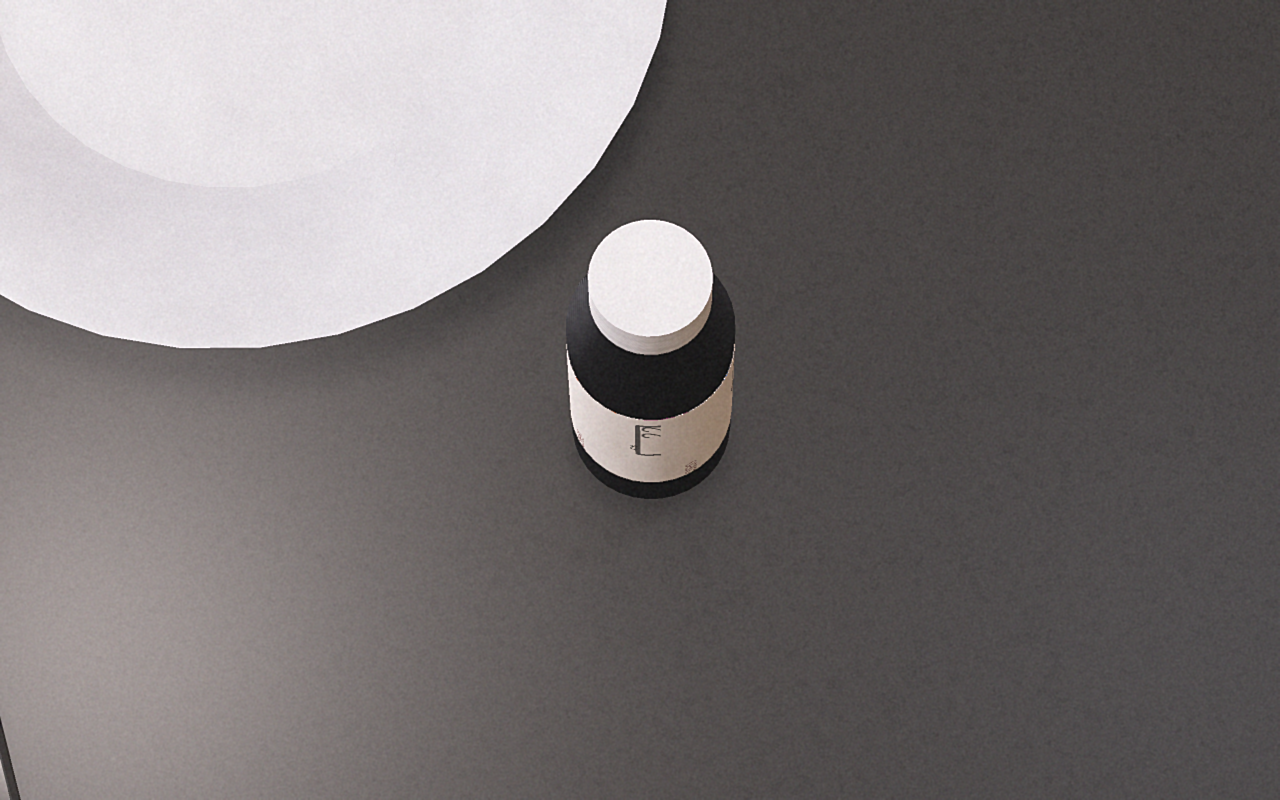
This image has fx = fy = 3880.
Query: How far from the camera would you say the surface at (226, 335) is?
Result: 102.8 centimetres
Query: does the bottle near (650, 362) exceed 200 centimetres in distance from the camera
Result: no
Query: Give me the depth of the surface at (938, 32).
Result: 107.4 centimetres
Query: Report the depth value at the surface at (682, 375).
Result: 95.2 centimetres
